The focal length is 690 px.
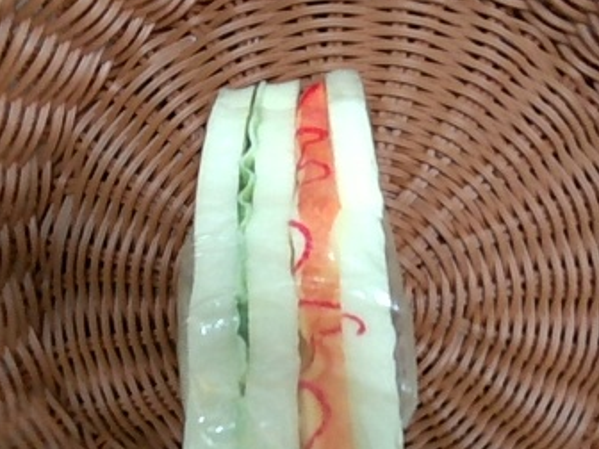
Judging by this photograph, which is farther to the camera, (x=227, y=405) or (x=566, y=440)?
(x=566, y=440)

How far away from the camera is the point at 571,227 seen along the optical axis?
239 millimetres

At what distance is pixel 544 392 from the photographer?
0.249m

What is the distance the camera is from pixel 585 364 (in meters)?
0.247

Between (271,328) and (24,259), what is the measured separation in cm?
11.7

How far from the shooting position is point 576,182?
0.783 feet

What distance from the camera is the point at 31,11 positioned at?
0.650 ft

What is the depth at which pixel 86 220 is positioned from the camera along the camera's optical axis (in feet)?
0.787

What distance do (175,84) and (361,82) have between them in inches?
2.52

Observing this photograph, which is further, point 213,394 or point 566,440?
point 566,440

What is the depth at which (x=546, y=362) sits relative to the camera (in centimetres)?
24.7

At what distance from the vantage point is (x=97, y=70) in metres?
0.230

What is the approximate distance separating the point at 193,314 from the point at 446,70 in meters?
0.125

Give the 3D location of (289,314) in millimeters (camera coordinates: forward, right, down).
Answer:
(164, -2, 22)

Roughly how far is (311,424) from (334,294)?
3.3cm

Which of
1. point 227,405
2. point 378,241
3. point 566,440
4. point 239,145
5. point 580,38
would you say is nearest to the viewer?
point 227,405

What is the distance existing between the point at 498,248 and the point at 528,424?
67 millimetres

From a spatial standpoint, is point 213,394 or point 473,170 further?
point 473,170

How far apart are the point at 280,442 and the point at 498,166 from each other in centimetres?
13.5

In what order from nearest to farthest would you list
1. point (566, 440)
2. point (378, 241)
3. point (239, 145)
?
1. point (378, 241)
2. point (239, 145)
3. point (566, 440)

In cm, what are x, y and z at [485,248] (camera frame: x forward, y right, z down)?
(24.2, 6.5, 0.9)

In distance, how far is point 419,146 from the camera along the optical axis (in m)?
0.238

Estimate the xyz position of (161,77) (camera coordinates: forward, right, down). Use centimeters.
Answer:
(23.5, -4.6, -4.9)
